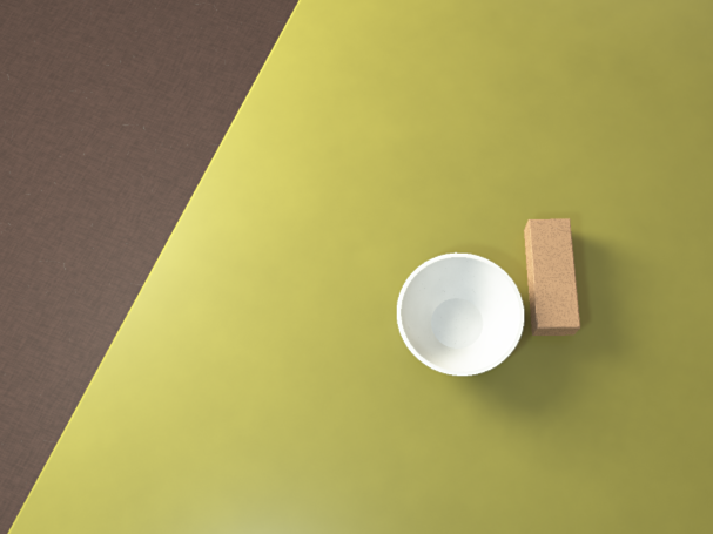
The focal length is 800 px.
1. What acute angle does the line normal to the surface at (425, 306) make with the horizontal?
about 45°
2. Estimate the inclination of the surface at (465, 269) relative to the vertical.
about 37°
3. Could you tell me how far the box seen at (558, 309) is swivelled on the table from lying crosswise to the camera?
about 90°
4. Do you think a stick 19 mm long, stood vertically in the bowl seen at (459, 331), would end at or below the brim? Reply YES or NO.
YES
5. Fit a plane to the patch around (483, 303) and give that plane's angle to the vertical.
about 47°
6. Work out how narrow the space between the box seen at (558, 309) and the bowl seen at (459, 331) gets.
about 13 mm
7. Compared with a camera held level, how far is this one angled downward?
about 71°
